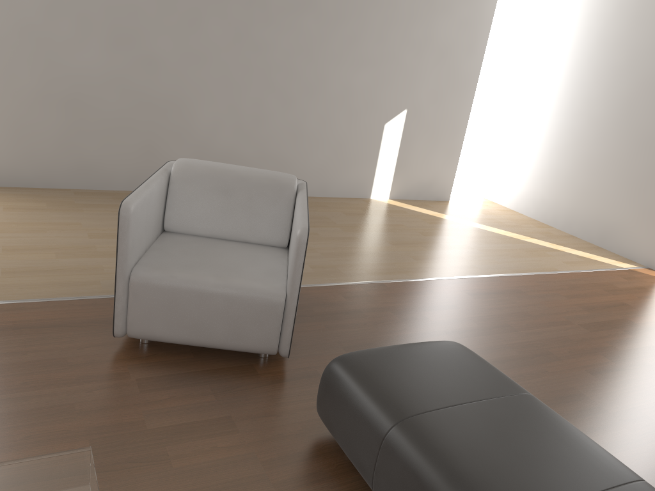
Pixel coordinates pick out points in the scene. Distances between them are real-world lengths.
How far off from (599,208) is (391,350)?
4.23m

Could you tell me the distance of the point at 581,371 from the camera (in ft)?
9.71

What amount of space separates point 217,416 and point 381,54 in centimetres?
411

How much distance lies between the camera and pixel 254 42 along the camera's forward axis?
4724mm

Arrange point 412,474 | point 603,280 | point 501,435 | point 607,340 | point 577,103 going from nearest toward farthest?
point 412,474 → point 501,435 → point 607,340 → point 603,280 → point 577,103

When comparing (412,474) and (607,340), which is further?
(607,340)

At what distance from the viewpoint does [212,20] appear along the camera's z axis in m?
4.51

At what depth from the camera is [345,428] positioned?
74.7 inches

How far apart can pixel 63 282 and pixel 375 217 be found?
291cm

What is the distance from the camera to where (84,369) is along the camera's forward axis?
2263 mm

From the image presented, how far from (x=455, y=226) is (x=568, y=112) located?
1786 mm

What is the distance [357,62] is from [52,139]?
269 centimetres

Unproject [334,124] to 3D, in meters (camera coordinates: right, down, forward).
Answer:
(0.06, -1.14, 5.35)

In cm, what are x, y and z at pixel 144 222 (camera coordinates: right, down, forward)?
(-79, -10, 245)

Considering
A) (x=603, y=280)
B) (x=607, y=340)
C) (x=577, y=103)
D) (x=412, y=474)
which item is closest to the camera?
(x=412, y=474)

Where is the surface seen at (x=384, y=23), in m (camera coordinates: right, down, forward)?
(0.53, -2.04, 5.21)

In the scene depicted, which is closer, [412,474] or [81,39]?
[412,474]

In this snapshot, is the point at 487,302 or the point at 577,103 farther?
the point at 577,103

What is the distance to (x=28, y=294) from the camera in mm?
2763

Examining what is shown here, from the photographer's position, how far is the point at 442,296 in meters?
3.63

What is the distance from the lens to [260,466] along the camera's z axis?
1910 millimetres

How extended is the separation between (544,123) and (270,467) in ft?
17.3

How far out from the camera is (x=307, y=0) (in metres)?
4.80
